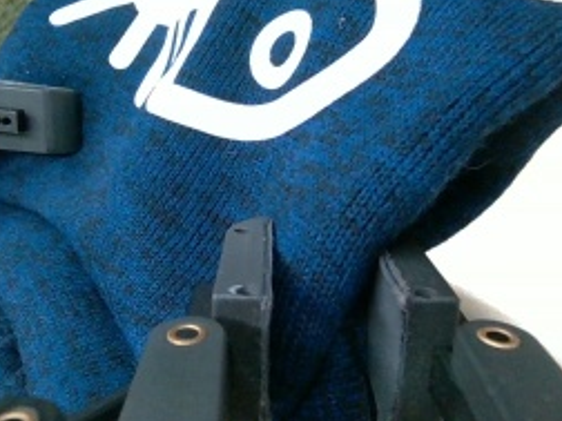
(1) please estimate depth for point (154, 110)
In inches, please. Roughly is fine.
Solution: 6
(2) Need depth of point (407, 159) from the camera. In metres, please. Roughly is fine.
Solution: 0.08
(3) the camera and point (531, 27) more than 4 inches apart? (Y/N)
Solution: N
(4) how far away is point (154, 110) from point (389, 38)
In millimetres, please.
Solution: 80
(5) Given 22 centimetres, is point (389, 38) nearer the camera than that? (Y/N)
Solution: Y
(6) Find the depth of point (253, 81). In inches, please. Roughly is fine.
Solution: 5
